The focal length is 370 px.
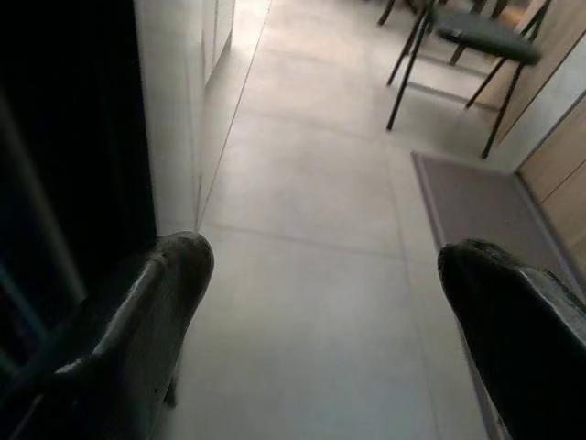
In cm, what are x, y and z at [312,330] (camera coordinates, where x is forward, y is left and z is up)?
(85.0, -4.5, -26.6)

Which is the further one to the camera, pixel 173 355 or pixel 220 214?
pixel 220 214

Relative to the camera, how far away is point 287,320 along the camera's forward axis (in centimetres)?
85.2

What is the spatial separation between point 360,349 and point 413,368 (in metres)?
0.132

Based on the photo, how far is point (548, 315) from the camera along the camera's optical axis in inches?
2.55

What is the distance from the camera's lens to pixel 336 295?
0.915 m

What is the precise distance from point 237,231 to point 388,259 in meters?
0.424

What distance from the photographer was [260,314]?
2.776 feet

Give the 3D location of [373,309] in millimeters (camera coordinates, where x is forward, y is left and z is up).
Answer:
(913, -199, -233)

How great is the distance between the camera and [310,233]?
102.1cm

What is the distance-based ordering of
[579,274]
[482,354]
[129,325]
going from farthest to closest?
[579,274] → [482,354] → [129,325]

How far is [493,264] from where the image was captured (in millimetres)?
80

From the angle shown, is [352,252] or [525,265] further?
[352,252]

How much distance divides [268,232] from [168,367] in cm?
91.2

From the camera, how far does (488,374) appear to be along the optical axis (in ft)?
0.264

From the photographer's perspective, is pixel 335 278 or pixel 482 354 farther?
pixel 335 278

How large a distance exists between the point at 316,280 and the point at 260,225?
212 millimetres

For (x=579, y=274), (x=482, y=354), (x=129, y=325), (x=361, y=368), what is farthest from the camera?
(x=579, y=274)

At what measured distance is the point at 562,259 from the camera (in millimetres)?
1177

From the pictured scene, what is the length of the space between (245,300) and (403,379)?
402 millimetres

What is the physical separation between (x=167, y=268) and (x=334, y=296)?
86.6 cm

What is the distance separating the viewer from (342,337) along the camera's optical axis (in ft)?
2.806

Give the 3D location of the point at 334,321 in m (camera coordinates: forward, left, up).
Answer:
(0.874, -0.099, -0.251)
